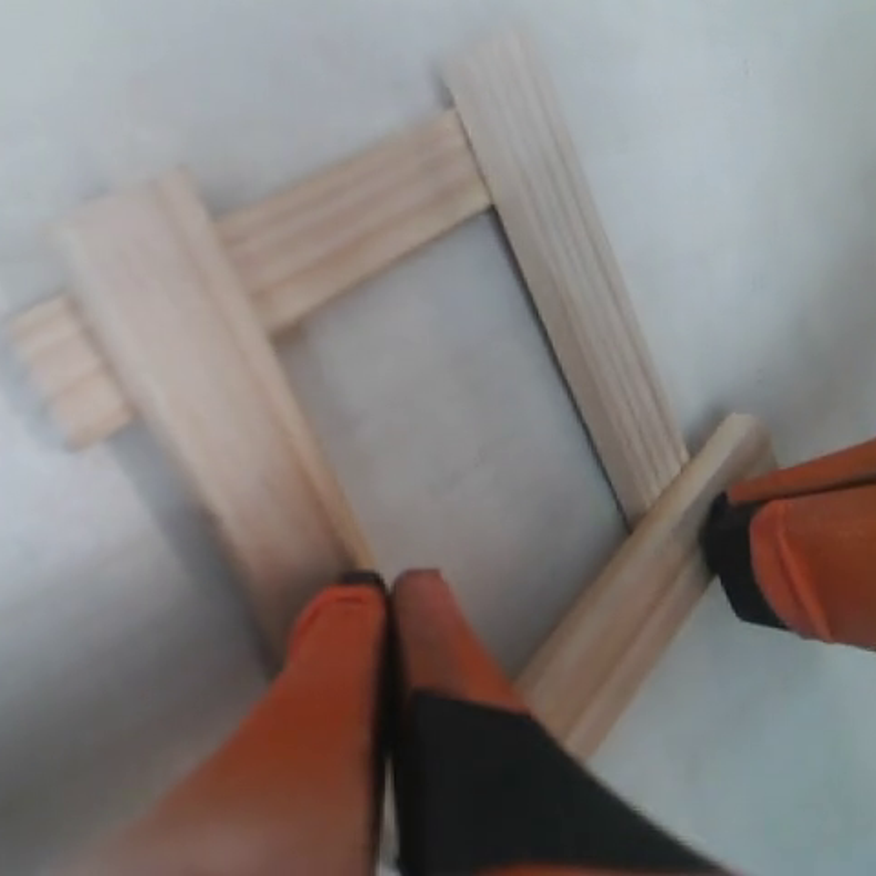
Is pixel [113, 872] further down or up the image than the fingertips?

Down.

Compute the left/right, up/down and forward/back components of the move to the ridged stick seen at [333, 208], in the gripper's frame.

Left by 0.009 m, then up by 0.052 m, then forward by 0.031 m.

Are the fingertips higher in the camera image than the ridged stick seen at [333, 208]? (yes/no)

No.

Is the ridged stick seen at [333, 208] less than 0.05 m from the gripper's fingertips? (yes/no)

No.

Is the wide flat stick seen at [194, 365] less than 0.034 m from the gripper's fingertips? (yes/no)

No.

